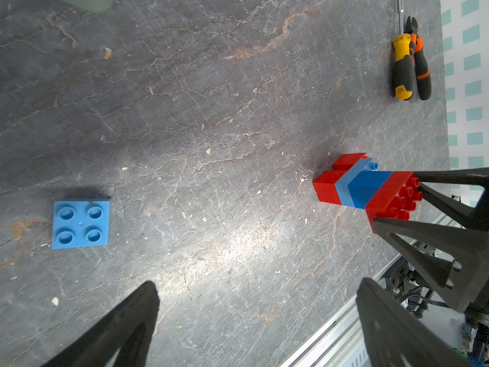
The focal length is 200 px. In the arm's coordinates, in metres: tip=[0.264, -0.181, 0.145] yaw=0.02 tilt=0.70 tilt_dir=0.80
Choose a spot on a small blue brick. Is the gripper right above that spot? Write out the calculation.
Small blue brick: at (81, 216)
Going straight down, the gripper lands at: (188, 231)
Error right in the image ≈ -0.082 m
Error up in the image ≈ 0.025 m
Image right, in the arm's axes = (cos(yaw), sin(yaw)) = (cos(0.02), sin(0.02)) = (1.000, 0.020)
Image up, in the arm's axes = (-sin(yaw), cos(yaw)) = (-0.020, 1.000)
Move = error right × image right + error up × image up = -0.082 × (1.000, 0.020) + 0.025 × (-0.020, 1.000) = (-0.083, 0.023) m
Goal = tip + move = (0.264, -0.181) + (-0.083, 0.023) = (0.181, -0.158) m
Distance to move = √((-0.083)² + 0.023²) = 0.086 m
Lined up (within 0.02 m)? 0.086 ≥ 0.02, so no
